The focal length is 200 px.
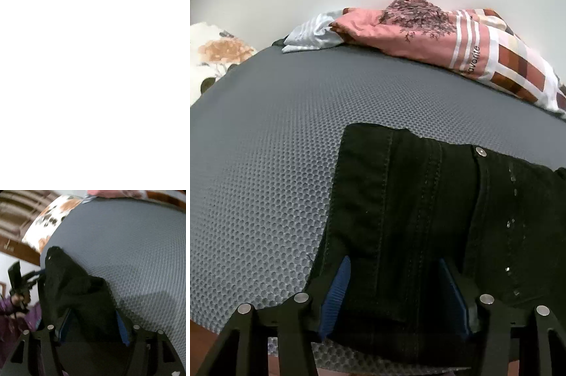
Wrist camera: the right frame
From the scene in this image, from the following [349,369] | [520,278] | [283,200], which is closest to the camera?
[349,369]

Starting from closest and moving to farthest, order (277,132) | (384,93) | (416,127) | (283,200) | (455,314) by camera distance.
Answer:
(455,314), (283,200), (277,132), (416,127), (384,93)

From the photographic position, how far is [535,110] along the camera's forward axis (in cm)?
37.0

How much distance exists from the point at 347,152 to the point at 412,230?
70 mm

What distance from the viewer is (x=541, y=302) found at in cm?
10.1

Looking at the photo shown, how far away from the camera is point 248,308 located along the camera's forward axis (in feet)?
0.20

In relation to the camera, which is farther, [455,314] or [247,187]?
[247,187]

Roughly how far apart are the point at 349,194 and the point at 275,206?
72mm

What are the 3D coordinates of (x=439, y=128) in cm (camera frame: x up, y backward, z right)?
(7.7, -23.9, 7.6)

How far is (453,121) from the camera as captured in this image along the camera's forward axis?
0.836ft

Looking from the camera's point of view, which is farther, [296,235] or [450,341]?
[296,235]

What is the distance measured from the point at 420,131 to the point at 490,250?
15.8 centimetres

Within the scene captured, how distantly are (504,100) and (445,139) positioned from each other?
26.4cm

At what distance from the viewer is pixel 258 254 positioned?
13.0cm

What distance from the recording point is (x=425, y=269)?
113mm

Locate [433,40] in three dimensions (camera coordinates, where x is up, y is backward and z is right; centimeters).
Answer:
(30.2, -31.2, 10.2)

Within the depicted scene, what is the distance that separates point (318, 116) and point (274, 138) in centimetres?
5.9

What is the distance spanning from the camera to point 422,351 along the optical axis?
0.272 ft

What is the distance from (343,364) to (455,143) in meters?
0.25

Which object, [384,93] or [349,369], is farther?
[384,93]

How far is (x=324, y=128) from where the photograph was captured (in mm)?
212

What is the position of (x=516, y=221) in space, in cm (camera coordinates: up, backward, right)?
(-2.5, -13.2, 11.2)

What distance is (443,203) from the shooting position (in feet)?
0.42
